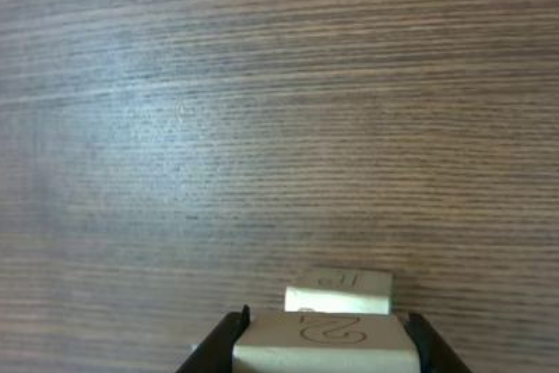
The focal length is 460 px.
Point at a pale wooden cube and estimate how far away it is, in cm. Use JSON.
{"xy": [333, 289], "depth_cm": 13.3}
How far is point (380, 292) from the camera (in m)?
0.135
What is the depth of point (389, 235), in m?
0.157
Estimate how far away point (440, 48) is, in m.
0.152
